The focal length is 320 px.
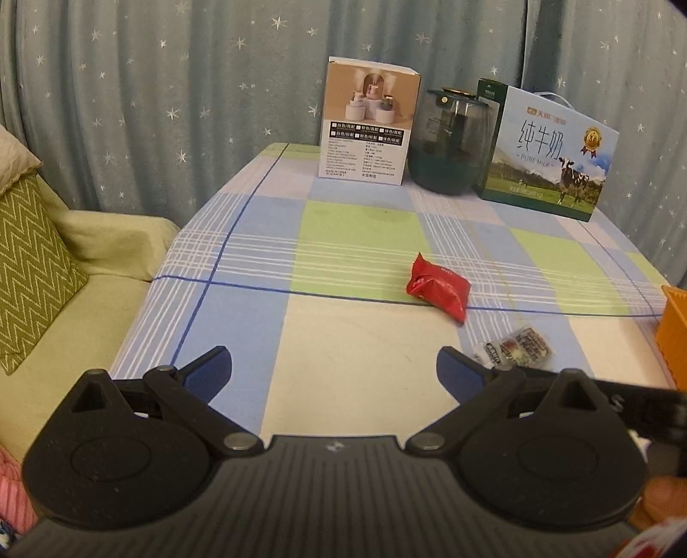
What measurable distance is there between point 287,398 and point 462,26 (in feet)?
2.360

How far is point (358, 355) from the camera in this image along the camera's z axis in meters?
0.235

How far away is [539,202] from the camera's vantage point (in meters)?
0.483

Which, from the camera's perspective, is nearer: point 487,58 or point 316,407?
point 316,407

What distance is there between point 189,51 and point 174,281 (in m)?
0.582

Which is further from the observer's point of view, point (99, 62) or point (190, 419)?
point (99, 62)

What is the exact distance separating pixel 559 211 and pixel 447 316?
16.48 inches

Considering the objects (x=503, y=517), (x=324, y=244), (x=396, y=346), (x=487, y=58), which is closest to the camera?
(x=503, y=517)

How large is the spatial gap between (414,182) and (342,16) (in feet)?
1.279

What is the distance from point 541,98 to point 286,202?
0.435m

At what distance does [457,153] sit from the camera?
0.438 m

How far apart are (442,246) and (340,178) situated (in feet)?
0.673

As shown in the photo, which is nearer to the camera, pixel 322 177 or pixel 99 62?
pixel 322 177

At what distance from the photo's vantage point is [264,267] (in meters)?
0.304

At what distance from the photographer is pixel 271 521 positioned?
0.128 ft

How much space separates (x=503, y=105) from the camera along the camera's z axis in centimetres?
39.6

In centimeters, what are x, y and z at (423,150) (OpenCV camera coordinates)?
(13.7, -18.7, 45.7)

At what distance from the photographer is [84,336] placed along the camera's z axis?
1.860 feet

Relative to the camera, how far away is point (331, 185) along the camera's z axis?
1.517 feet

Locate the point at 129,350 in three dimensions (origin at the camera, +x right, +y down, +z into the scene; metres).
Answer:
(-0.162, 0.061, 0.210)

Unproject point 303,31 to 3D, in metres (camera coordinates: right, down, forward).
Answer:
(-0.063, -0.490, 0.518)

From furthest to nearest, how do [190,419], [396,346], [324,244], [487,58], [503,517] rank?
[487,58], [324,244], [396,346], [190,419], [503,517]

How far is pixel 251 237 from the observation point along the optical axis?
0.340 metres
